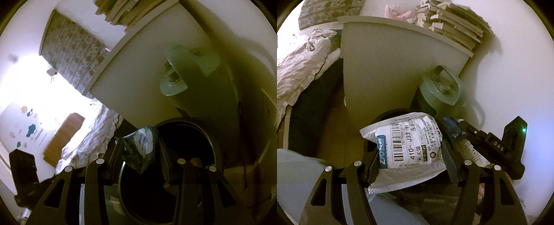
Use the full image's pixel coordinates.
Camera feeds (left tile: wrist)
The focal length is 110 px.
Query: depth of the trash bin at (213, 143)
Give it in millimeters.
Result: 143 millimeters
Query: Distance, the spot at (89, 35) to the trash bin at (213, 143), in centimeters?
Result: 193.3 centimeters
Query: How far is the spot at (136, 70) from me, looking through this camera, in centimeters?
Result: 37.6 centimeters
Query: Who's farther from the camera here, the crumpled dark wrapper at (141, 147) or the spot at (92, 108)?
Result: the spot at (92, 108)
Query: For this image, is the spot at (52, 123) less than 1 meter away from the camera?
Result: no
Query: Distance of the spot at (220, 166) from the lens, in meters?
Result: 0.111 meters
